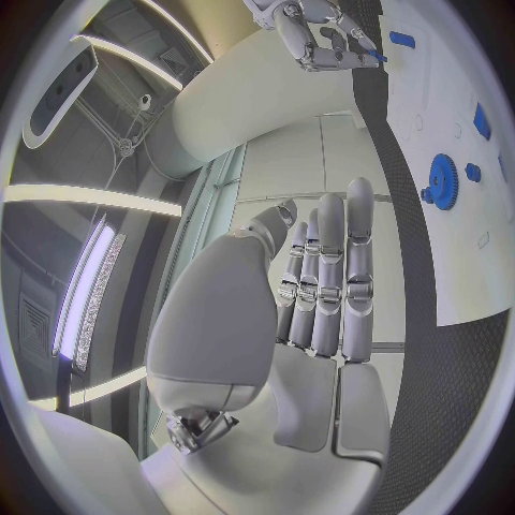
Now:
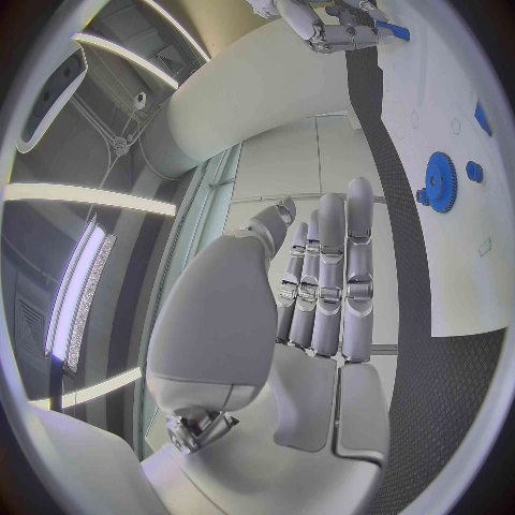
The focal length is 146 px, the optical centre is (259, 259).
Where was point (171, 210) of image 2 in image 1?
[176, 211]
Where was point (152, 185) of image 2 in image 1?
[158, 185]
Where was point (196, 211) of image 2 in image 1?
[201, 212]
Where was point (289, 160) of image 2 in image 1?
[293, 160]
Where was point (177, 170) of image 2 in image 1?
[182, 170]
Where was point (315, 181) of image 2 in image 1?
[320, 180]
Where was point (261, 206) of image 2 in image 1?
[263, 206]
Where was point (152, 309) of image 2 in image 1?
[158, 309]
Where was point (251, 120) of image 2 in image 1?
[256, 121]
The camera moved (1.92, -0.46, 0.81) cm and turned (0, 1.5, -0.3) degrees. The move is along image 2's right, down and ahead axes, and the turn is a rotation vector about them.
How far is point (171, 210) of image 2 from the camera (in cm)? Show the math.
In image 1: (176, 211)
Lens distortion: too large to triangulate
Estimated depth ≈ 121.7 cm
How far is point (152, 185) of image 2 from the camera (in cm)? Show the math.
In image 1: (158, 185)
Lens distortion: too large to triangulate
Estimated depth ≈ 143.9 cm
